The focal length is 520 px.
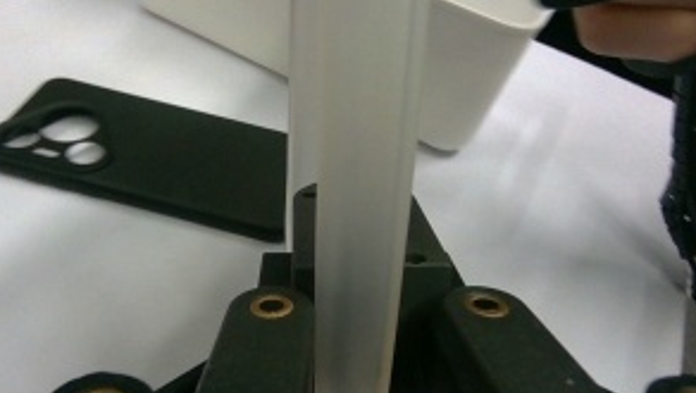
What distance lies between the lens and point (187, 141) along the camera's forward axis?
0.279 metres

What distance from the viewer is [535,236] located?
0.308m

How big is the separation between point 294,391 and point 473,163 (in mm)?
301

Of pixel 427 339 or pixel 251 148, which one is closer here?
pixel 427 339

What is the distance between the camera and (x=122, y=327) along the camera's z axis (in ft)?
0.680

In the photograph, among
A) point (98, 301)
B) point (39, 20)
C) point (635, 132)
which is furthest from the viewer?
point (635, 132)

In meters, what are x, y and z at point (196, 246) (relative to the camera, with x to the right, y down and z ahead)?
(-0.073, 0.024, 0.245)

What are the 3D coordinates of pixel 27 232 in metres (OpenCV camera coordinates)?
(-0.149, 0.017, 0.227)

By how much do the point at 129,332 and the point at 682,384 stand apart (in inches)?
7.74

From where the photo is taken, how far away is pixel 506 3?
361 mm

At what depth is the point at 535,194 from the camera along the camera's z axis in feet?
1.103

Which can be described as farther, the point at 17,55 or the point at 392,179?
the point at 17,55

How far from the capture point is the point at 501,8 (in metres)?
0.364

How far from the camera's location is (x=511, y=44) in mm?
277

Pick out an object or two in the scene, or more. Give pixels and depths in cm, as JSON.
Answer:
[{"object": "black phone case", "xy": [141, 160], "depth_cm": 26.1}]

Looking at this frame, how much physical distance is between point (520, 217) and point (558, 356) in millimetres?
261

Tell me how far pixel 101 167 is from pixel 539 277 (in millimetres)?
237

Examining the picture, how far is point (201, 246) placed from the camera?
0.246m
